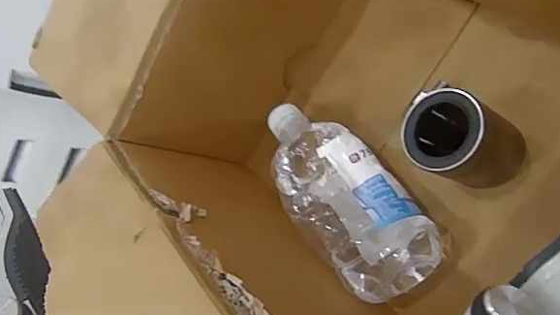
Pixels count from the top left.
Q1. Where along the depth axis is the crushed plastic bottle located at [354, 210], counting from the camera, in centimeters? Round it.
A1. about 34 cm

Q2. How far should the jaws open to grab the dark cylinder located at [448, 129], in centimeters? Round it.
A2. about 5 cm

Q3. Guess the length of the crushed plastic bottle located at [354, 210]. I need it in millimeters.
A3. about 177 mm

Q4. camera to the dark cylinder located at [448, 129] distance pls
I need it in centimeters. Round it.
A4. about 30 cm

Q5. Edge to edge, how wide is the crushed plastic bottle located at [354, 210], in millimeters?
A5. about 78 mm

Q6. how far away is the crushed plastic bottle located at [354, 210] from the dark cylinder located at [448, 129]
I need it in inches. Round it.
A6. about 4 in

